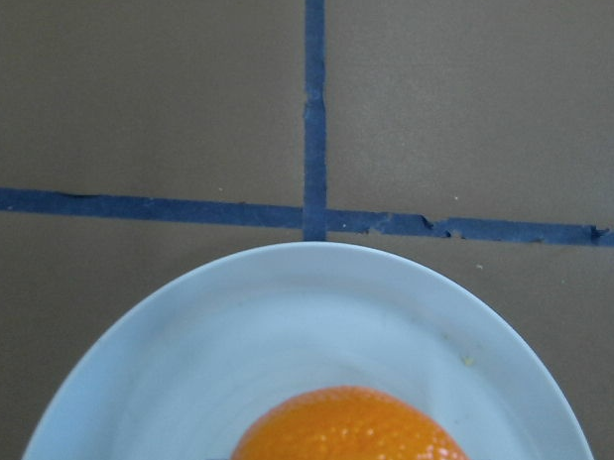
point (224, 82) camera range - 20.8 cm
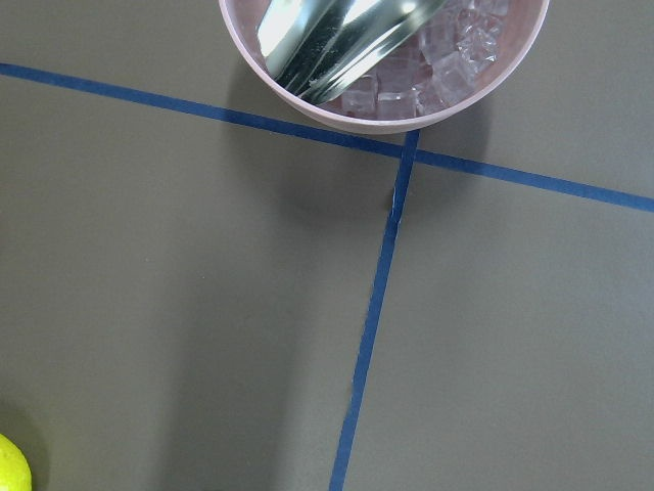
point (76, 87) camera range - 38.0 cm
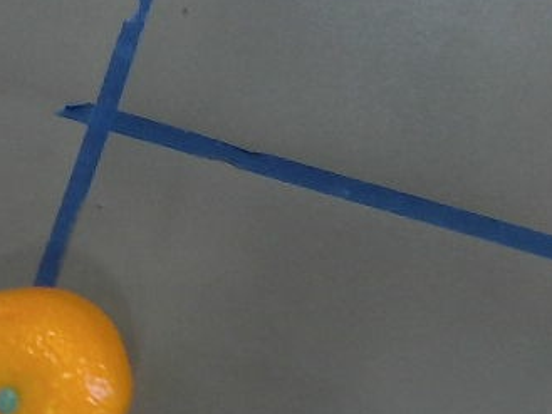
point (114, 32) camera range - 34.4 cm
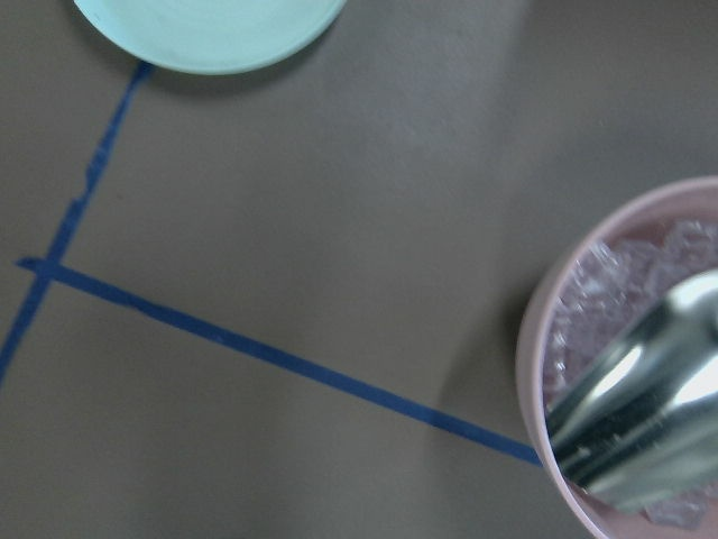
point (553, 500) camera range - 33.7 cm
